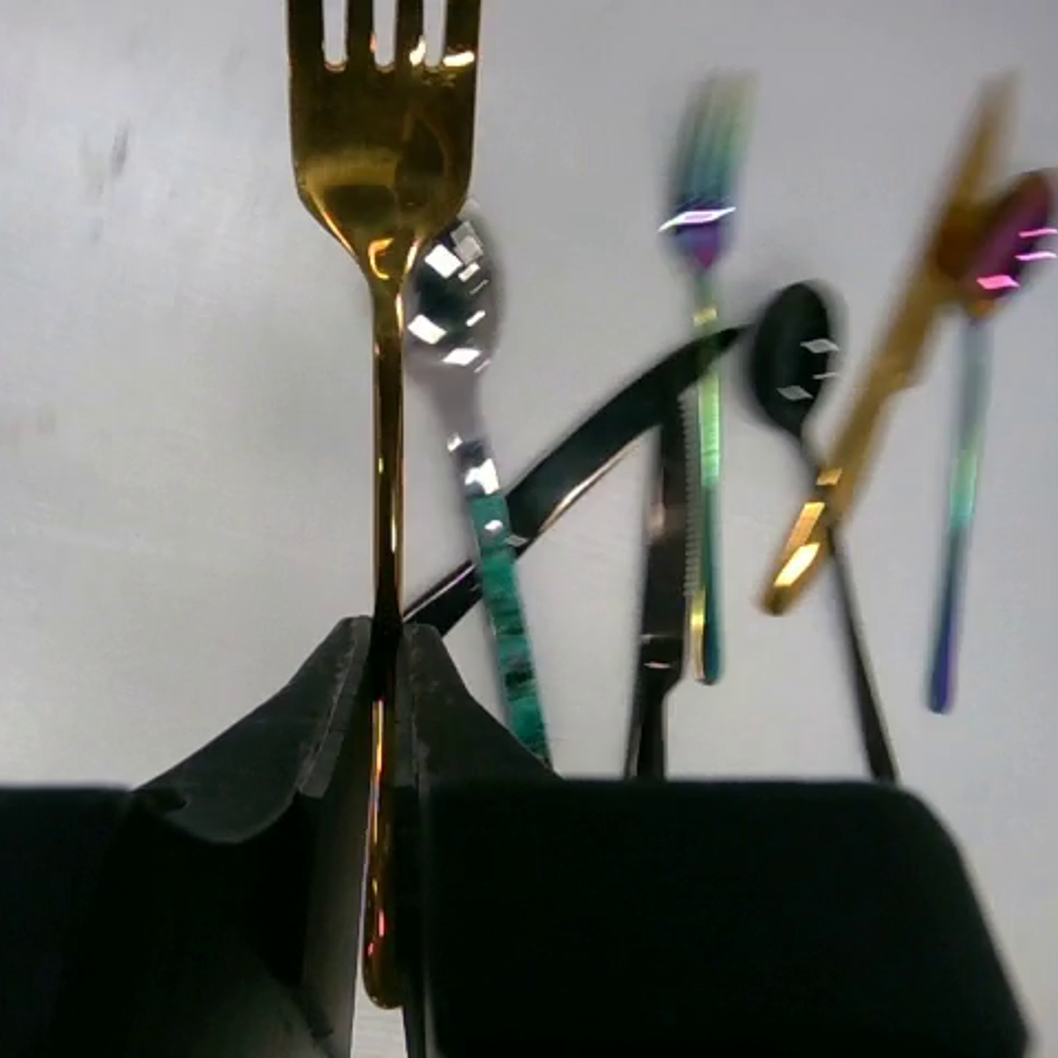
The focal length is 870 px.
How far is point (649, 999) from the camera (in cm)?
2.9
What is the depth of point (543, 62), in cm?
28.2
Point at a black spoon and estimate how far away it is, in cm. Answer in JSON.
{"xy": [790, 364], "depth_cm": 29.8}
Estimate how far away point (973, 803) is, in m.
0.363
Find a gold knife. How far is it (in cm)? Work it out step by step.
Pixel: (898, 364)
Edge pixels: (786, 609), (1015, 88)
Apparent span = √((1015 − 786)² + (609 − 88)²) = 569 px
True span ≈ 21.4 cm
Depth = focal length × true span ÷ apparent span = 870 × 21.4 ÷ 569 = 32.7 cm
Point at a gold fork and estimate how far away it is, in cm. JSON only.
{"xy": [382, 133], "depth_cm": 11.6}
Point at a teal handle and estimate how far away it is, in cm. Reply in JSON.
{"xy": [486, 508], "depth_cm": 28.6}
